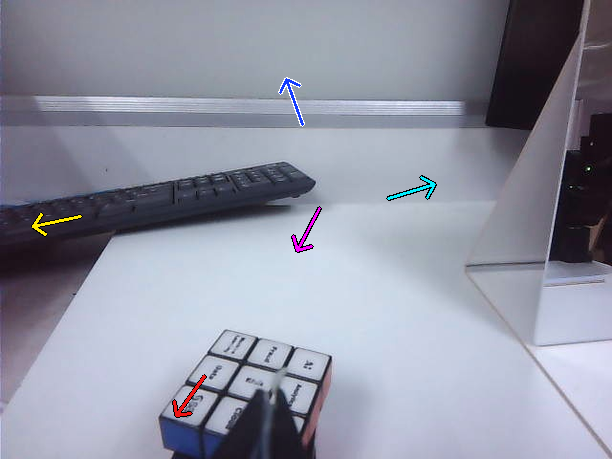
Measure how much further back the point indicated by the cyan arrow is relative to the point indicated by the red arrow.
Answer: 18.2 inches
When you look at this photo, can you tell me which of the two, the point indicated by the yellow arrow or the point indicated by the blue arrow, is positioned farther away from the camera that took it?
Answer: the point indicated by the blue arrow
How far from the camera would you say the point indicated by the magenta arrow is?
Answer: 16.6 inches
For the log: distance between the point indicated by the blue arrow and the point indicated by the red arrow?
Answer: 19.7 inches
